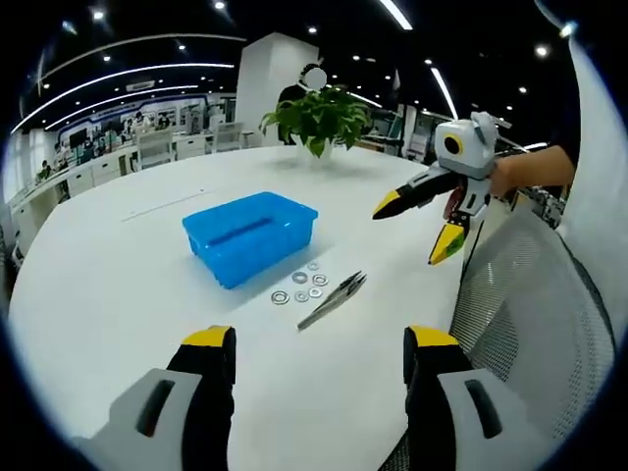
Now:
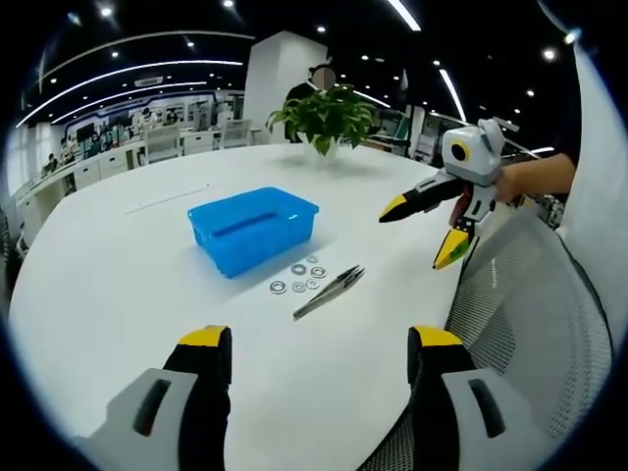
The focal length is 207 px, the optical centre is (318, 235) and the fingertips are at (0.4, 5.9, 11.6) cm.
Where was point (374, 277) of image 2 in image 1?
[374, 281]
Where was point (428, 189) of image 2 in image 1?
[421, 184]
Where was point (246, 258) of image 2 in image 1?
[245, 267]
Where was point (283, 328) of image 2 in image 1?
[285, 338]
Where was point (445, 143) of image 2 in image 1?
[438, 137]
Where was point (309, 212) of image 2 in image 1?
[308, 217]
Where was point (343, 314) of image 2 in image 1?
[347, 322]
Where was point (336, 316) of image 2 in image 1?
[339, 325]
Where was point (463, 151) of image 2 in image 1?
[457, 144]
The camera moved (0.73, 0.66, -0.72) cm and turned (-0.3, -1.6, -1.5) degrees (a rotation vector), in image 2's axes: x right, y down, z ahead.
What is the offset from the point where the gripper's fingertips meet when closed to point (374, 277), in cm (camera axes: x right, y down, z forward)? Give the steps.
Match in image 1: (374, 281)
Lens distortion: small
Corrected for the turn = (374, 281) rotated by (0.3, 1.6, 1.5) degrees = (379, 282)
Disparity in x = 379 - 374 = 5 px, too small to triangulate
Depth ~ 26.7 cm
Right of the camera ~ 7.5 cm
Down from the camera ~ 5.5 cm
Offset = (right, down, depth) - fingertips = (7.5, 5.5, 26.7) - (0.4, 5.9, 11.6) = (7.1, -0.4, 15.1) cm
If I closed now, would that point be between the fingertips? no
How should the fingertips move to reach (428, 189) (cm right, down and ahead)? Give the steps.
Match in image 1: (421, 184)
Lens distortion: too large to triangulate
Depth ~ 23.8 cm
Right of the camera ~ 14.3 cm
Down from the camera ~ -6.0 cm
Offset = (right, down, depth) - fingertips = (14.3, -6.0, 23.8) - (0.4, 5.9, 11.6) = (13.9, -11.9, 12.2) cm
If I closed now, would that point be between the fingertips? no
